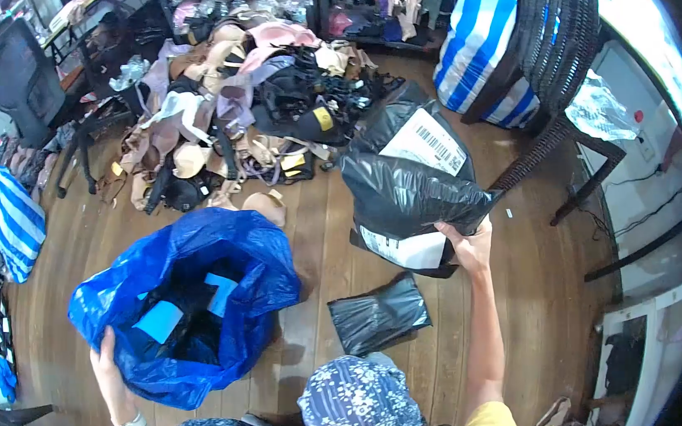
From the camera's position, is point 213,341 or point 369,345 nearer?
point 213,341

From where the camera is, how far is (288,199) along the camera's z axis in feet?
2.488

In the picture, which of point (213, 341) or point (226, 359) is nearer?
point (226, 359)

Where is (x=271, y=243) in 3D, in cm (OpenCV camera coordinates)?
(-15.5, 6.8, 54.8)

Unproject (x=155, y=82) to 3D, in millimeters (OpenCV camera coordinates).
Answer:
(-731, -532, 717)

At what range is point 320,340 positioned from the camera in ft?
1.925

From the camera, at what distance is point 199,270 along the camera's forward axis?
1.864 feet

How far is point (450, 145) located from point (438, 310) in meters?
0.486

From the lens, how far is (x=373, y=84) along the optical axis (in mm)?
922

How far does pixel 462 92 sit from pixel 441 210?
0.779 meters

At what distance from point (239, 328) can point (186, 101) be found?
2.249 feet

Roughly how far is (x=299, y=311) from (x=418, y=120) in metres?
0.527

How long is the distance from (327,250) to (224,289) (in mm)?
293

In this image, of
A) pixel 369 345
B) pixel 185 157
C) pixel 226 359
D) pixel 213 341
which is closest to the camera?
pixel 226 359

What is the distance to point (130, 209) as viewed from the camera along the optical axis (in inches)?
28.30

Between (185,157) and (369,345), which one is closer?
(369,345)

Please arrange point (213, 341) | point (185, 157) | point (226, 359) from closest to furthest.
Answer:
point (226, 359)
point (213, 341)
point (185, 157)

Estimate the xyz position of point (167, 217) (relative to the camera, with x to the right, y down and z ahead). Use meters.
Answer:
(-0.579, 0.015, 0.707)

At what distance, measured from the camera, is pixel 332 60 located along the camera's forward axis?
33.15 inches

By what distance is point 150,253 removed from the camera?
0.347 metres

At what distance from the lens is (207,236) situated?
0.451 m

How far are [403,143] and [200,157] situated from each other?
0.646 meters

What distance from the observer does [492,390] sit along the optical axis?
25.7cm
